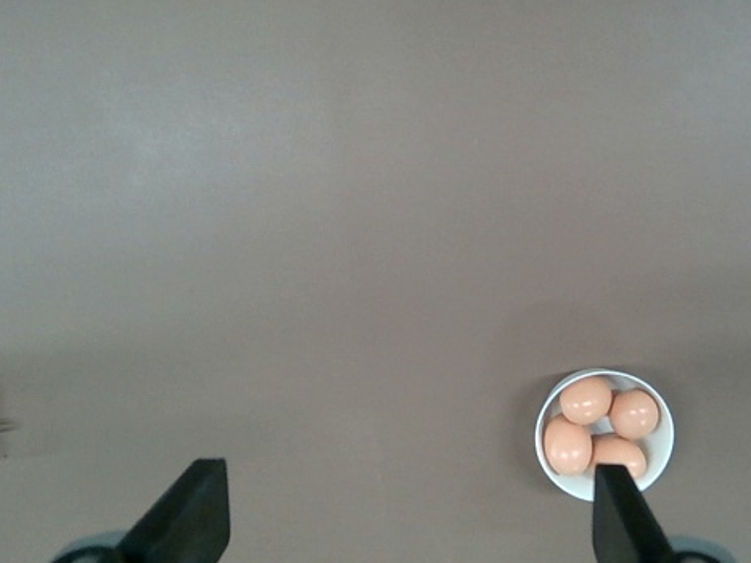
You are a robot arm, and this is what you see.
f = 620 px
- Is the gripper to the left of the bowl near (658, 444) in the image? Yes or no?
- yes
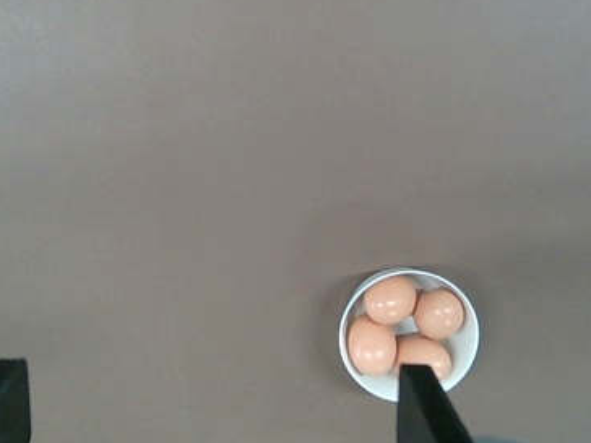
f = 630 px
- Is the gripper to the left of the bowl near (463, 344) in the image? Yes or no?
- yes
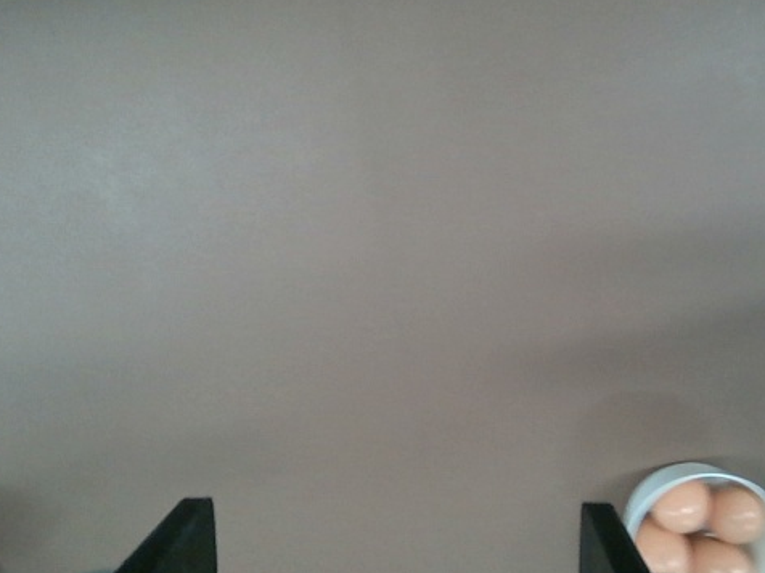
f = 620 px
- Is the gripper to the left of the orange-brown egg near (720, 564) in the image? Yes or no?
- yes
